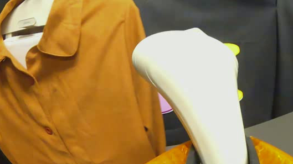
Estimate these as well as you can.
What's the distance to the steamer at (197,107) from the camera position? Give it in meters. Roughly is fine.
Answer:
0.11 m
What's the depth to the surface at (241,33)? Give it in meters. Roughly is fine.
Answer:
0.73 m
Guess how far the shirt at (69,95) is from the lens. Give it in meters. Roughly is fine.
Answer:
0.27 m
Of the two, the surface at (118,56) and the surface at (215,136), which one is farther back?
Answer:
the surface at (118,56)
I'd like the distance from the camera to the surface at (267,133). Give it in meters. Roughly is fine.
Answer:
0.35 m
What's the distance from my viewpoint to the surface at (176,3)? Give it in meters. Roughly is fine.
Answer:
0.68 m
